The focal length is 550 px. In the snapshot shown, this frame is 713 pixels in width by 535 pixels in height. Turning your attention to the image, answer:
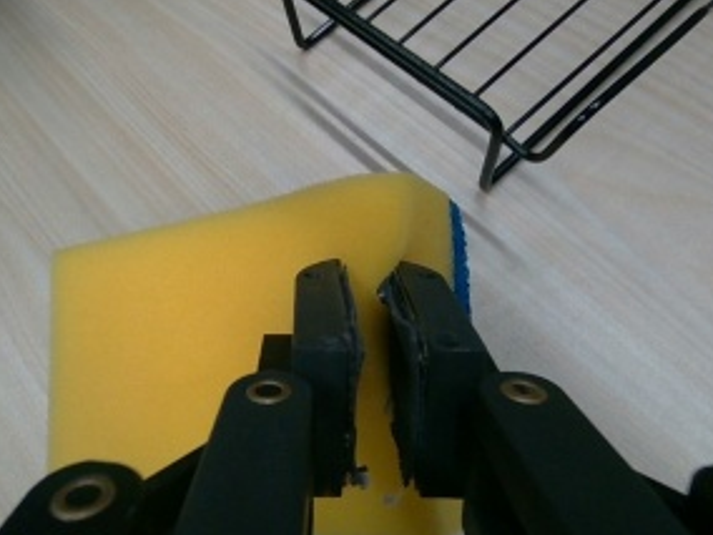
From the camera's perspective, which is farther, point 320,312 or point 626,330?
point 626,330

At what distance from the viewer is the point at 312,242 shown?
0.126m

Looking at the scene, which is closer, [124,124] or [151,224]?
[151,224]

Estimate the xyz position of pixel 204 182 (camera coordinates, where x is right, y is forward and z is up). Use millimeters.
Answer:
(-64, 225, 36)

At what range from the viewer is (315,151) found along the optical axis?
22.6 cm

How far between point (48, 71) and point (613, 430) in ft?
0.942

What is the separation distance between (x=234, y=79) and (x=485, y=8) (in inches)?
4.54

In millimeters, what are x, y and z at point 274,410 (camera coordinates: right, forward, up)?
(-10, 68, -18)

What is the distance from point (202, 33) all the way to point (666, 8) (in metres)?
0.203

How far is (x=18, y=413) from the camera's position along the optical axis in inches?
7.66

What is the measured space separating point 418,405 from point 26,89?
268 millimetres

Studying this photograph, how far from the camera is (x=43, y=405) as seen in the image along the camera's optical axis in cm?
19.5

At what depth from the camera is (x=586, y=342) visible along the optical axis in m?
0.187

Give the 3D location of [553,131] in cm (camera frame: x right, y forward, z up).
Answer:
(7.6, 21.8, 5.3)

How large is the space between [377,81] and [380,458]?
179 mm

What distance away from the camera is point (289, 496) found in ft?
0.179

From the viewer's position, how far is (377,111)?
23.0 centimetres

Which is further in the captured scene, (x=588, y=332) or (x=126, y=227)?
(x=126, y=227)

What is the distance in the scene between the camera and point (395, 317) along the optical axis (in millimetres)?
89

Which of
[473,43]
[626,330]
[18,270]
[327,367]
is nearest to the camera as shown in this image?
[327,367]

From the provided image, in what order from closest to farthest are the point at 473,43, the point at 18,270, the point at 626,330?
the point at 626,330 → the point at 18,270 → the point at 473,43

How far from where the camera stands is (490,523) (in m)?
0.069

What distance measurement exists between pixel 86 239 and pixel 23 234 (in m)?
0.030
